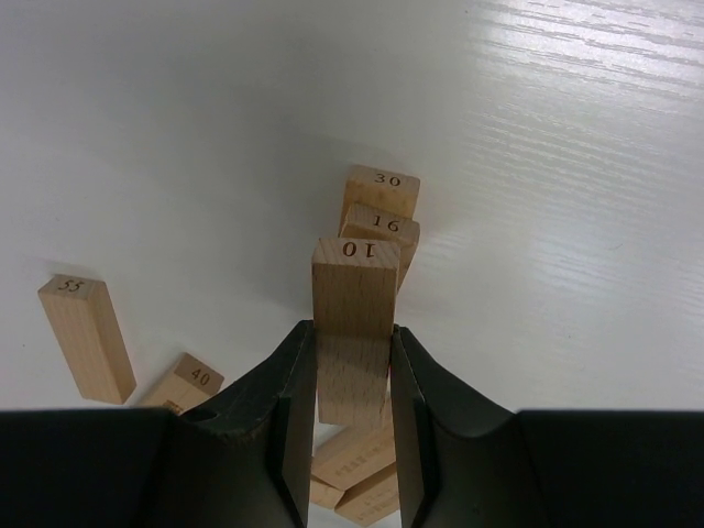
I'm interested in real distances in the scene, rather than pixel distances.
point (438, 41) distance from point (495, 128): 3.2 cm
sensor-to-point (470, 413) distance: 7.3 cm
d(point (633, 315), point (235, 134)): 16.7 cm
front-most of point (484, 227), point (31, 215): point (484, 227)
